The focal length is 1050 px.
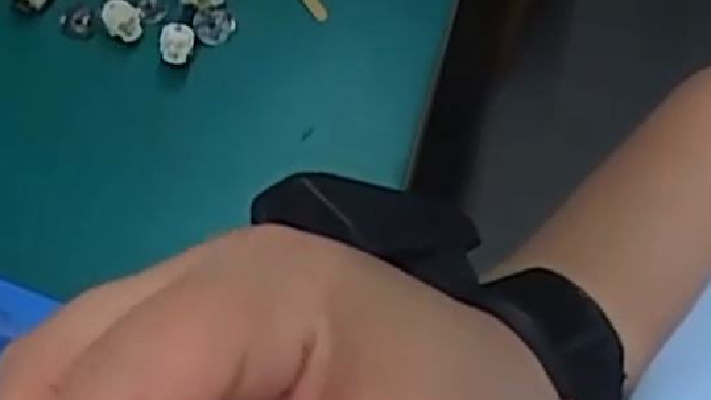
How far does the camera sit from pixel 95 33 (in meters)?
0.401

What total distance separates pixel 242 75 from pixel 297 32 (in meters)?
0.032

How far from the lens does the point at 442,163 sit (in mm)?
1387

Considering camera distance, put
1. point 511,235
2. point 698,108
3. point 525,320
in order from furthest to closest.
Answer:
point 511,235
point 698,108
point 525,320

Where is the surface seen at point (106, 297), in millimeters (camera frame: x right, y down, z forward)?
(-45, 18, 188)

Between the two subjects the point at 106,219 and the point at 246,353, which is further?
the point at 106,219

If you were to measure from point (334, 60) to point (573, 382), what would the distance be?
0.214 m

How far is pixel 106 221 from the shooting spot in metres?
0.398

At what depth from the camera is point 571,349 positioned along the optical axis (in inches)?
9.14

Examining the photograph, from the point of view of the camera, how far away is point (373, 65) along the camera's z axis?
1.359 feet

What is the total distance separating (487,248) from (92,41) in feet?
3.609

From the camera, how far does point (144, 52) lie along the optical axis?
401 mm

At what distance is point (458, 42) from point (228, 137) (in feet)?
3.044

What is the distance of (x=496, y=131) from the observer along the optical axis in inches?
54.04

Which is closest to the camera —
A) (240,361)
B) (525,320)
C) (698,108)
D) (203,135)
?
(240,361)

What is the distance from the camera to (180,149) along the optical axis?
39.6 centimetres

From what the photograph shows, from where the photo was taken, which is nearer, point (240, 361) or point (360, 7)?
point (240, 361)

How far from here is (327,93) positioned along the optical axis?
404 mm

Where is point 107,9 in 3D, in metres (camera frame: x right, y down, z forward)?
(-0.095, -0.073, 0.397)

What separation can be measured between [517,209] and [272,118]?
1065 mm

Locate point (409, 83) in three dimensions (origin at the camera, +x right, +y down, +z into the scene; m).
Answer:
(0.021, -0.045, 0.408)
